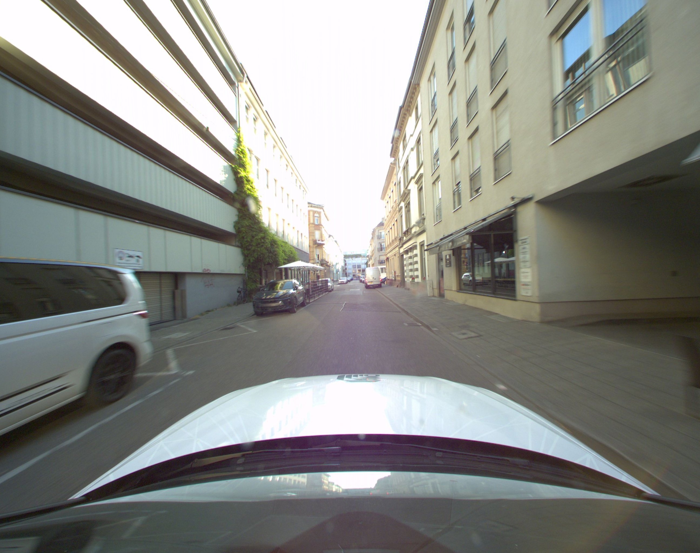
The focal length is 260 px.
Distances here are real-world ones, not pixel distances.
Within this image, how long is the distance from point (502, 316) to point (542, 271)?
6.94 feet

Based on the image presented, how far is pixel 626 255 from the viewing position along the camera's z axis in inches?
256

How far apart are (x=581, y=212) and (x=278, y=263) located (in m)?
17.1

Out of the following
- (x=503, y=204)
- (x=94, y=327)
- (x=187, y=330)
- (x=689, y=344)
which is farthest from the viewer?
(x=187, y=330)

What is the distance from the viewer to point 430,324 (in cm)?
821

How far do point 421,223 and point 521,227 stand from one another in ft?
34.8

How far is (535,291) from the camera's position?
663cm

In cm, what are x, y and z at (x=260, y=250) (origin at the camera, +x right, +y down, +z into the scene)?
(-593, -150, 1645)

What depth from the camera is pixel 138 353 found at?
13.0 feet

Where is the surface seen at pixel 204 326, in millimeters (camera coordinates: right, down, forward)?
(-5594, 1873, 9748)

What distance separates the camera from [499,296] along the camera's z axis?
8.39 metres

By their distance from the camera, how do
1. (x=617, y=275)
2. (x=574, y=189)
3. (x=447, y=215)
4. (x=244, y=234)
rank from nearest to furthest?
(x=574, y=189) < (x=617, y=275) < (x=447, y=215) < (x=244, y=234)

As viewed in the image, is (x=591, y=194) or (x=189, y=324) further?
(x=189, y=324)

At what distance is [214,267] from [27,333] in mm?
11167

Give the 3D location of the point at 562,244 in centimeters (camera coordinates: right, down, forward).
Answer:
(519, -74, 655)

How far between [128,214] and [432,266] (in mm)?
15033

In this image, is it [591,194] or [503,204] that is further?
[503,204]

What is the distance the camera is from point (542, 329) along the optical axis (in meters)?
6.00

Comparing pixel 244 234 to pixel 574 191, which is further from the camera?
pixel 244 234

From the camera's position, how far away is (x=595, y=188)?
6105 millimetres

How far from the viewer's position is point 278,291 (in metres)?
11.9

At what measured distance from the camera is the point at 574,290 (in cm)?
652

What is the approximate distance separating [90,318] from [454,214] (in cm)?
1209
